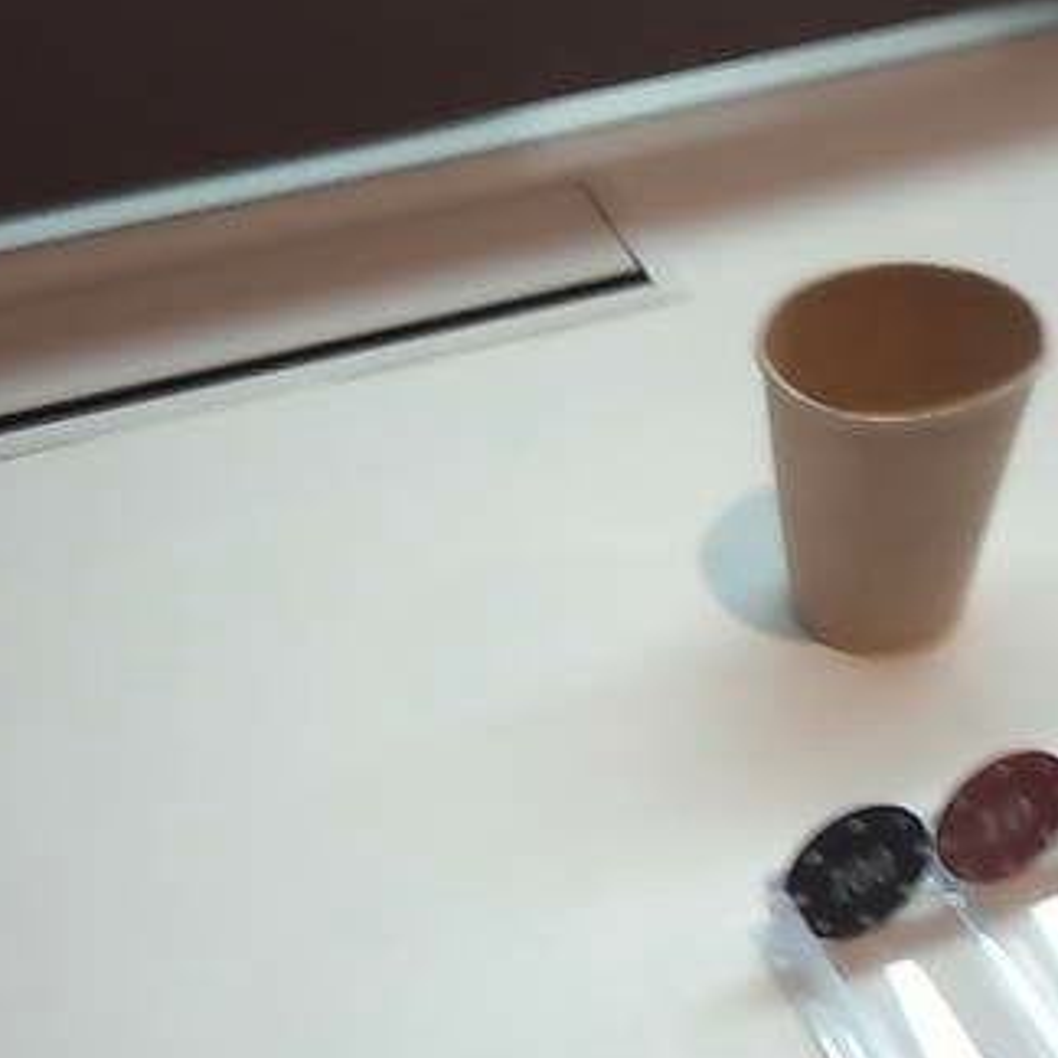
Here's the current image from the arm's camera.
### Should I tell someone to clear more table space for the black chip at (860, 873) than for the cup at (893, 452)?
No.

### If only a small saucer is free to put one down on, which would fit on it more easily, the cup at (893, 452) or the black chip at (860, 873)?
The black chip.

